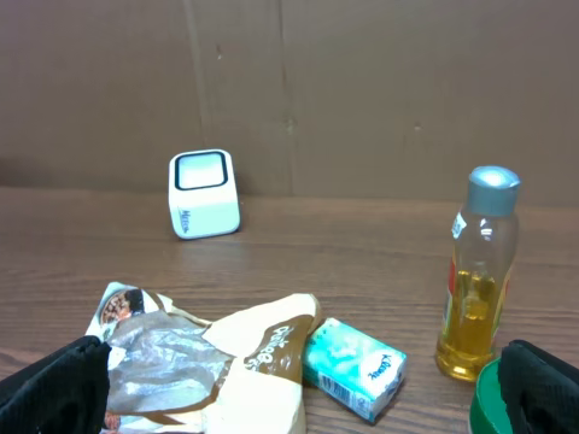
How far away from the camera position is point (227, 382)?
26.1 cm

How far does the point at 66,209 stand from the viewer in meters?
0.680

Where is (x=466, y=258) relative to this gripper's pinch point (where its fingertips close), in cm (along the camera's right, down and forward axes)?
(11.6, -0.6, 16.7)

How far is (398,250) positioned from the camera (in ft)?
1.574

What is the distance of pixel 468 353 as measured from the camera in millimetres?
289

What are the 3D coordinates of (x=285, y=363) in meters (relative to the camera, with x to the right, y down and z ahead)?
(-0.002, 0.100, 0.267)

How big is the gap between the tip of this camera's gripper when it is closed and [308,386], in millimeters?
235

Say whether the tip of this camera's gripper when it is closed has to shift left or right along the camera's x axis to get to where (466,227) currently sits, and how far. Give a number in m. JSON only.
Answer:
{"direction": "right", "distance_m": 0.115}

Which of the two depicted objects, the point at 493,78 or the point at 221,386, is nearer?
the point at 221,386

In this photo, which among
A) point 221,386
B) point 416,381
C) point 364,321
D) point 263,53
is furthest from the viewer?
point 263,53

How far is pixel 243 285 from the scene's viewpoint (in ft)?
1.439

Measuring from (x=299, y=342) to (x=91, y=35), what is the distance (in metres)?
0.598

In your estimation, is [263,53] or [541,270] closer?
[541,270]

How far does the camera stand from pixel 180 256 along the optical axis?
0.506 metres

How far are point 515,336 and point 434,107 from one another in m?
0.330

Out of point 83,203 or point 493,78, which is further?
point 83,203

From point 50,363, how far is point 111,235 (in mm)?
538

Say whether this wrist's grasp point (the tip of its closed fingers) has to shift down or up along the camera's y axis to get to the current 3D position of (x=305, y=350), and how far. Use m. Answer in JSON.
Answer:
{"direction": "down", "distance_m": 0.071}

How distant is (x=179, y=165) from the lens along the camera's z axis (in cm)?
57.3

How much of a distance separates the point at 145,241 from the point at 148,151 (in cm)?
21.3

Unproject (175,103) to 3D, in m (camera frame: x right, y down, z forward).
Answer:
(-0.182, -0.183, 0.640)

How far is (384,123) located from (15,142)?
0.691 metres

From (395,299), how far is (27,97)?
719 mm

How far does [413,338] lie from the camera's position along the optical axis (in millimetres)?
343

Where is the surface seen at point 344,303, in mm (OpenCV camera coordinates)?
(57, 88, 396)

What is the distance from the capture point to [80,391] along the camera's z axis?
0.285ft

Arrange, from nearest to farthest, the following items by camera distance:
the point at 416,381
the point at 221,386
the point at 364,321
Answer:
the point at 221,386 < the point at 416,381 < the point at 364,321
